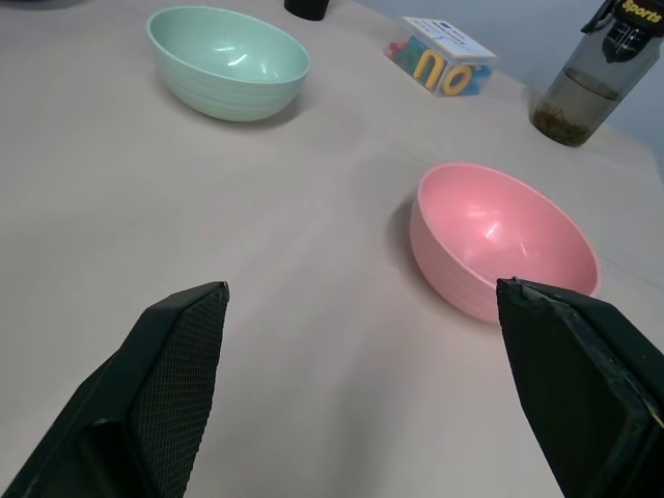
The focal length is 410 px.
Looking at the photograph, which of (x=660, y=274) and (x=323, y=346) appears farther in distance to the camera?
(x=660, y=274)

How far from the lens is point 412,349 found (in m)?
0.26

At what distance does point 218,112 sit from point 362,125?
160mm

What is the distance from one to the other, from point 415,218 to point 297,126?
0.18 meters

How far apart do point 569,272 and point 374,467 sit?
0.20m

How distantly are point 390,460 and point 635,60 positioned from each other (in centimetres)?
56.5

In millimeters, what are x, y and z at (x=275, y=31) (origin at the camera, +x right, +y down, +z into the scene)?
(-50, -211, 393)

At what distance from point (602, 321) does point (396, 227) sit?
0.862ft

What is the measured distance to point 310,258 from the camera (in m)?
0.28

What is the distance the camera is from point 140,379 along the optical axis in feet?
0.20

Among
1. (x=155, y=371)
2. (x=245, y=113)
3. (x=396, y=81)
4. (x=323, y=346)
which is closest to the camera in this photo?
(x=155, y=371)

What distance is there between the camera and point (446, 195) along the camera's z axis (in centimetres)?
31.2

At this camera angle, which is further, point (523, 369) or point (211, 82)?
point (211, 82)

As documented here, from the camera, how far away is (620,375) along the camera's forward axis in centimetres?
6.1

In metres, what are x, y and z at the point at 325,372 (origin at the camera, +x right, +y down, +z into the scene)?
(-0.001, 0.069, 0.228)

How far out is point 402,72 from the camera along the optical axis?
590 millimetres

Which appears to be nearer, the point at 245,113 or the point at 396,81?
the point at 245,113

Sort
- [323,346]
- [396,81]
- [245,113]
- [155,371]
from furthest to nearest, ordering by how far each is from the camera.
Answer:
[396,81]
[245,113]
[323,346]
[155,371]

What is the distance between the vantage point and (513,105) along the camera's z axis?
62.8 centimetres

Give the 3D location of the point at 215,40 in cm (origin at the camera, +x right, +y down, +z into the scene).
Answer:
(-10.7, -20.1, 39.2)

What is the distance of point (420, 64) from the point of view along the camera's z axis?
55.6cm

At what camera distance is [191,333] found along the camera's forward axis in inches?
3.06

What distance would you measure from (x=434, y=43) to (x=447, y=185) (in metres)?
0.33
